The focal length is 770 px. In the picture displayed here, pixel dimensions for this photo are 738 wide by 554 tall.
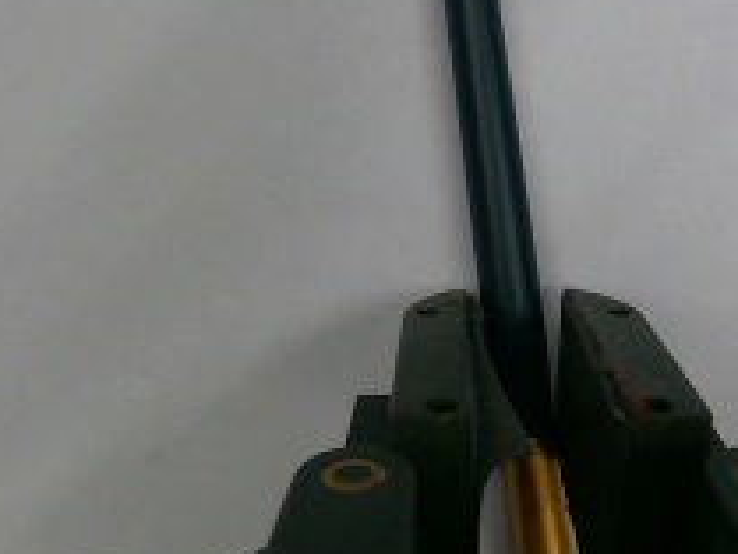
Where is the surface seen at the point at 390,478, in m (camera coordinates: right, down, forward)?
(0.002, 0.017, 0.064)

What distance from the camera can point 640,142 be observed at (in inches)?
4.02

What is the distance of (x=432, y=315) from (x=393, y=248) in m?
0.017

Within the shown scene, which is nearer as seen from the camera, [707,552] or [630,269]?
[707,552]

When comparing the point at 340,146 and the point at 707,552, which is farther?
the point at 340,146

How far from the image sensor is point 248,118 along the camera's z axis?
105 millimetres

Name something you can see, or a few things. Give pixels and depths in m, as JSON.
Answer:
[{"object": "thin dark-handled brush", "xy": [492, 160], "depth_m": 0.096}]

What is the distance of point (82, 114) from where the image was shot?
107mm

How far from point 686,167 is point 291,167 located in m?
0.054

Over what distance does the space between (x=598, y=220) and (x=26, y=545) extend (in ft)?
0.307

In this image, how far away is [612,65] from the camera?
0.101 m

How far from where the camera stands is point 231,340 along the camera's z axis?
0.109 metres

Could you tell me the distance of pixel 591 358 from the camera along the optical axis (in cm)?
7.9

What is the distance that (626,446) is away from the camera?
67mm

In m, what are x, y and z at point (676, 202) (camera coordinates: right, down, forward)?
(0.042, -0.010, 0.102)

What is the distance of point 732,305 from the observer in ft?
0.339

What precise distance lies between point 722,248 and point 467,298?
3.7cm
